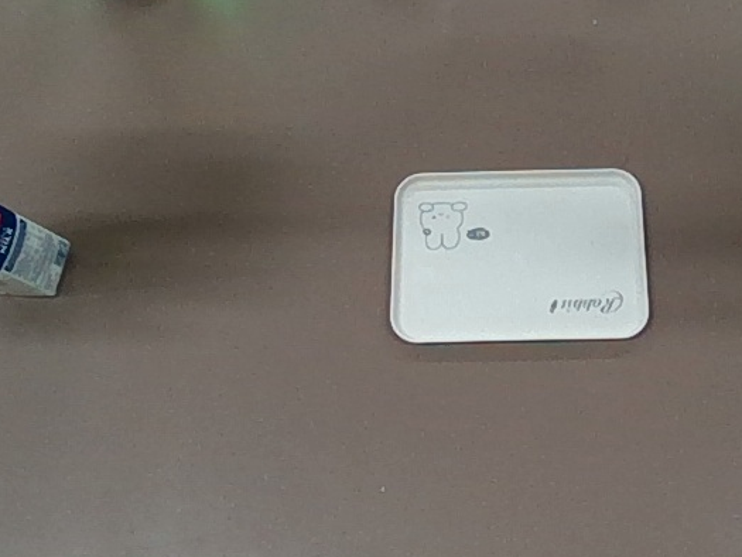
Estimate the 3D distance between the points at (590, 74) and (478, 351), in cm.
40.2
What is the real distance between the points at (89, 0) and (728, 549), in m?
1.096
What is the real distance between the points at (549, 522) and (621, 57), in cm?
60.8
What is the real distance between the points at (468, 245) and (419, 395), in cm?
19.3
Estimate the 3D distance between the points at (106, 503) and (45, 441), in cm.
10.8
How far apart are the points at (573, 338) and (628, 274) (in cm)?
10.4
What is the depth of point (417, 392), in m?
1.083
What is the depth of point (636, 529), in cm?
102.2
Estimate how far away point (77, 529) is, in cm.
103.7
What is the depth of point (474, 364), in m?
1.096
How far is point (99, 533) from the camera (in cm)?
103.4
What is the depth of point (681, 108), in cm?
121.0
